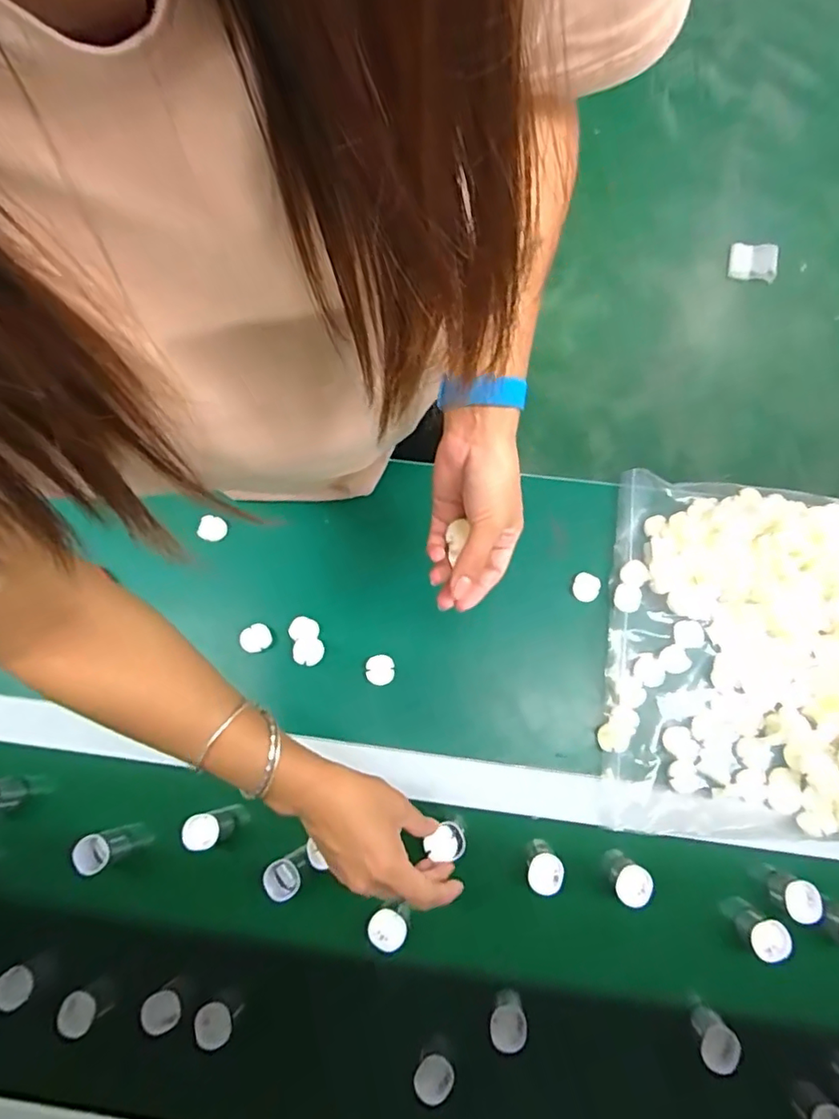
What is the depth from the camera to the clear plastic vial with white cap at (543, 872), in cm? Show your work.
Edge pixels: (543, 840), (543, 897)
Real size across the line of sight ≈ 5.1 cm
Apparent size = 897 - 840 = 57 px
Focal length ≈ 560 px
Distance = focal length × real size / apparent size = 560 × 5.1 / 57 = 50.1 cm
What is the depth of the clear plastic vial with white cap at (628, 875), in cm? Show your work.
Edge pixels: (615, 849), (640, 909)
Real size across the line of sight ≈ 5.8 cm
Apparent size = √((640 - 615)² + (909 - 849)²) = 65 px
Distance = focal length × real size / apparent size = 560 × 5.8 / 65 = 50.0 cm
